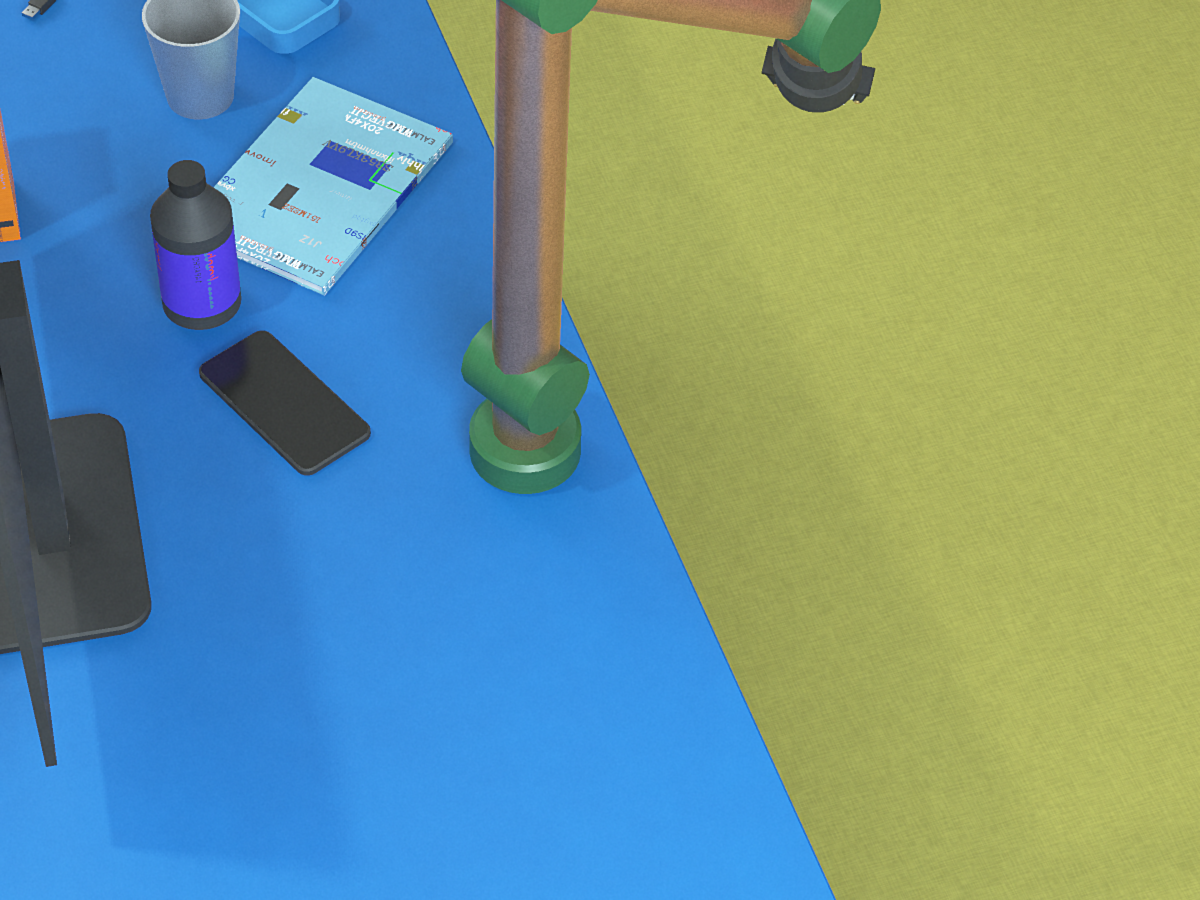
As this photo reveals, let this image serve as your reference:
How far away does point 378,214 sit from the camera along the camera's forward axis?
2562mm

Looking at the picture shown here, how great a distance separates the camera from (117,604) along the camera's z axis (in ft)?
7.53

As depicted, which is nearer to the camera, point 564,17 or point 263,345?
point 564,17

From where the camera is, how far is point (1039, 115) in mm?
3946

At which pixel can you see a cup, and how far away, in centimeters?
[194, 53], 257.1 centimeters

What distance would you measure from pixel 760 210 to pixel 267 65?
124.0 centimetres

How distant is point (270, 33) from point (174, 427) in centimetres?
44.8

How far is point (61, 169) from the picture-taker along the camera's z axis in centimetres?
260.4

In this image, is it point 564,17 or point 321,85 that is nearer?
point 564,17

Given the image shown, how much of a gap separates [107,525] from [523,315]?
1.234 ft

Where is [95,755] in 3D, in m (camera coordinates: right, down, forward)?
(-0.373, 0.226, 2.217)

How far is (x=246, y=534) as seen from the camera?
7.716 ft

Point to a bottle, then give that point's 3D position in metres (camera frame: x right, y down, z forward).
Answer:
(195, 250), at (-0.325, -0.160, 2.415)

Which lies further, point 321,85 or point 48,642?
point 321,85

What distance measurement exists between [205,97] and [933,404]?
127.3cm

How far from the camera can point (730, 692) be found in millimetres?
2265

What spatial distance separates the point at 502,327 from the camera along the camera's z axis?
7.439 feet

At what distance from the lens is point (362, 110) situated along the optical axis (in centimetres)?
264.3

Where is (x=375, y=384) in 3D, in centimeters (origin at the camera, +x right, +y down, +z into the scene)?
(-18.3, -5.4, 245.4)
